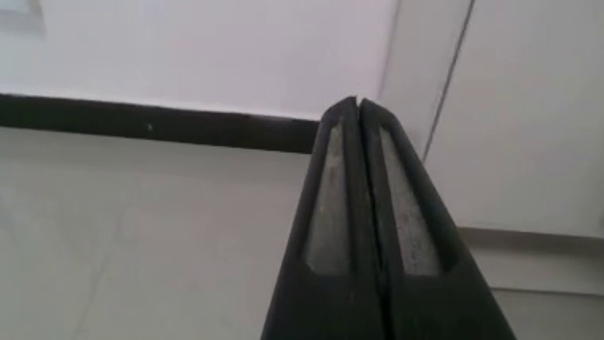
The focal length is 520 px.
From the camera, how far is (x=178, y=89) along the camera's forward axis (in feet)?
1.792

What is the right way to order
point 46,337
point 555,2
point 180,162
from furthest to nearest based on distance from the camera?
1. point 180,162
2. point 46,337
3. point 555,2

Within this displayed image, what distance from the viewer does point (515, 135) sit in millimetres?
356

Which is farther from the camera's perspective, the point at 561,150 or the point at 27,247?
the point at 27,247

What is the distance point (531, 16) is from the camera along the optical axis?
294 millimetres

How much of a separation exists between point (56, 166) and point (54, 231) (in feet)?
0.276

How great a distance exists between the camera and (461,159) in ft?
1.219

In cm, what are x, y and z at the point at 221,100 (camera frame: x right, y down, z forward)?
(-8.6, -7.5, 55.3)

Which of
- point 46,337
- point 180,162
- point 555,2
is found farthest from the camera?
point 180,162

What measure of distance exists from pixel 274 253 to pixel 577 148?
0.280m

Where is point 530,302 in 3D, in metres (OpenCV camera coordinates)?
(0.217, 0.126, 0.492)

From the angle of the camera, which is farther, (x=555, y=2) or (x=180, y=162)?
(x=180, y=162)

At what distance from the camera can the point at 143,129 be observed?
573 mm

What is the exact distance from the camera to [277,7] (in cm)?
48.3

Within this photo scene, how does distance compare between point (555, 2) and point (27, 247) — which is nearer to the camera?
point (555, 2)

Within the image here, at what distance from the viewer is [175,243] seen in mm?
498

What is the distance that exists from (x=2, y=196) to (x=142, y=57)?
7.66 inches

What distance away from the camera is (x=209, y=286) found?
18.60 inches

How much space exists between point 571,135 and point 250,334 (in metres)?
0.299

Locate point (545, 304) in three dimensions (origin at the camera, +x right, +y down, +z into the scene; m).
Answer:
(0.233, 0.128, 0.492)

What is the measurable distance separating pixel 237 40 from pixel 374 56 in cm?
13.8

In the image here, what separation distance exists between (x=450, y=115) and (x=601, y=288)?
0.292 m

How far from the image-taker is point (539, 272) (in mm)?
501
